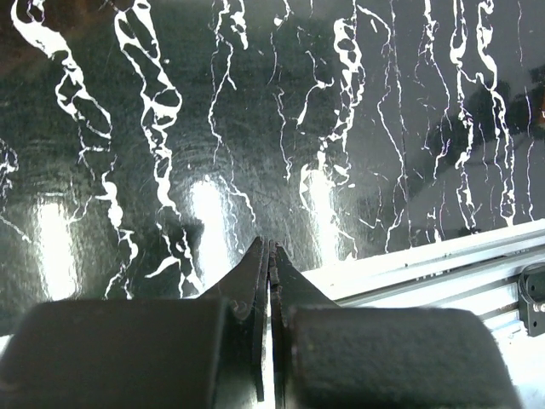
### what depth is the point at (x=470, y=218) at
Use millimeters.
332 millimeters

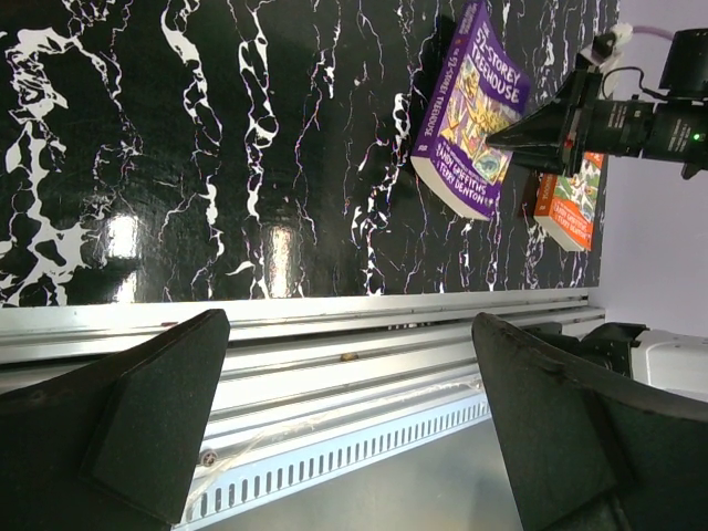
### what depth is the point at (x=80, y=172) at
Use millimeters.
257 millimeters

